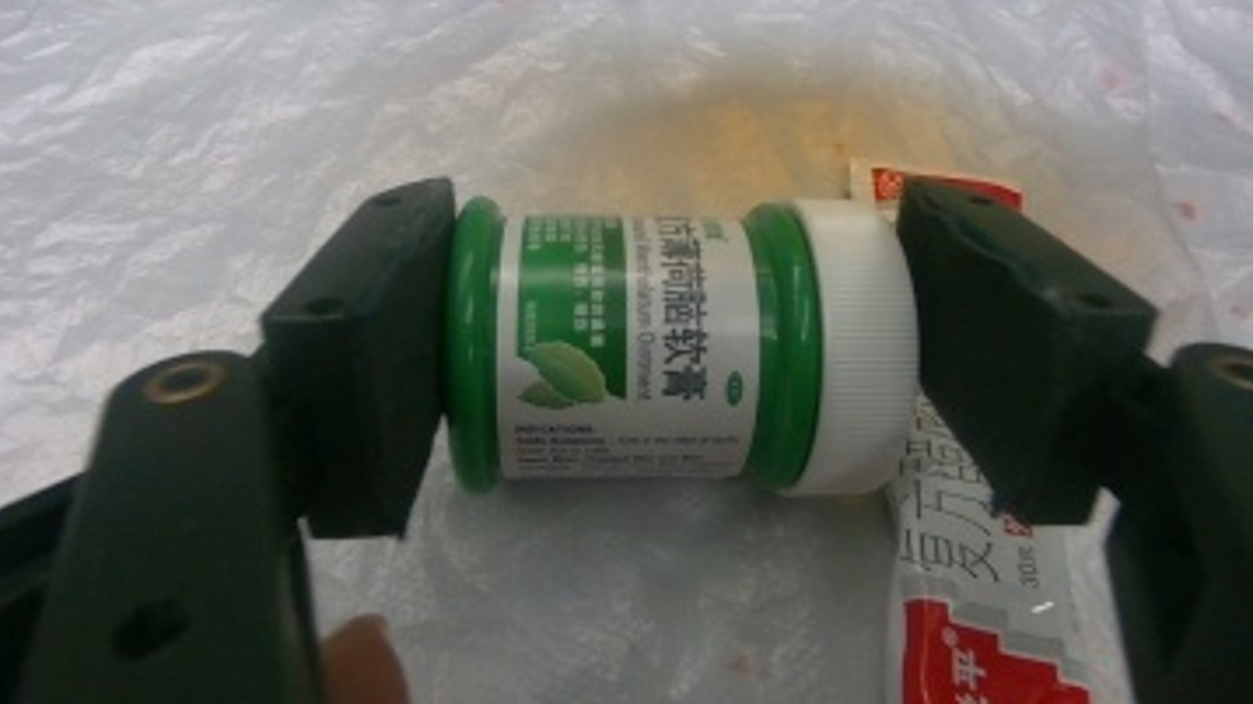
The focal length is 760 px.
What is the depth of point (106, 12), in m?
0.153
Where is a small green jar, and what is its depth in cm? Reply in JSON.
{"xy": [680, 344], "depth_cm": 8.0}
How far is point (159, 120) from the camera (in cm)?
14.0
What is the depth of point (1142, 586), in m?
0.064
